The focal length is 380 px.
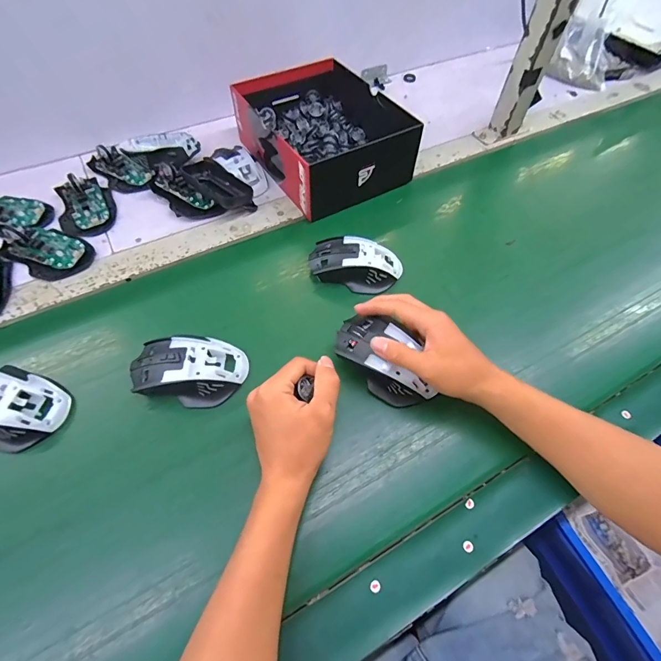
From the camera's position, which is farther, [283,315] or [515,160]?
[515,160]

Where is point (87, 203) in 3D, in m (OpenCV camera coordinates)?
(-0.343, -0.180, 0.534)

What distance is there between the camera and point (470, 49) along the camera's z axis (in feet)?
2.51

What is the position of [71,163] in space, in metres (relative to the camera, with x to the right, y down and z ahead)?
(-0.411, -0.265, 0.600)

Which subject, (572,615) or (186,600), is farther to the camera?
(572,615)

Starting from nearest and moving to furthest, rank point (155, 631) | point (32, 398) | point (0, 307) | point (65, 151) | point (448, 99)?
point (155, 631) < point (32, 398) < point (0, 307) < point (448, 99) < point (65, 151)

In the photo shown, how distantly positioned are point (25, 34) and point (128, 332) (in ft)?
4.04

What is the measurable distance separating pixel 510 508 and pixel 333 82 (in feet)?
2.19

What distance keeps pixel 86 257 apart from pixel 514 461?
21.98 inches

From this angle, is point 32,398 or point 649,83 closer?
point 32,398

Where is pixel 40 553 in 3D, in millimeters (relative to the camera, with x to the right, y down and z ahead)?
(-243, 187, 316)

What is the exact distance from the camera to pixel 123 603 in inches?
11.87

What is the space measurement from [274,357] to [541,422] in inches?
12.14

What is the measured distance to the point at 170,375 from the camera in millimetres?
369

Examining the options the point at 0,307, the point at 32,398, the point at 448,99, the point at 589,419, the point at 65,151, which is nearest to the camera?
the point at 589,419

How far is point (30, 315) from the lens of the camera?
1.448 ft

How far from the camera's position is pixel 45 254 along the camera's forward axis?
476 millimetres

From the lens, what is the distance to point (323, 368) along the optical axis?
1.086ft

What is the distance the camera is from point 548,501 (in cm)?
34.8

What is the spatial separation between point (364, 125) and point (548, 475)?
1.863 ft

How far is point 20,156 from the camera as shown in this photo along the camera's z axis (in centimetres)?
103.3

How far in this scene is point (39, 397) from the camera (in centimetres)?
37.7

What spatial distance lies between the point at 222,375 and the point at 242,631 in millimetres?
212
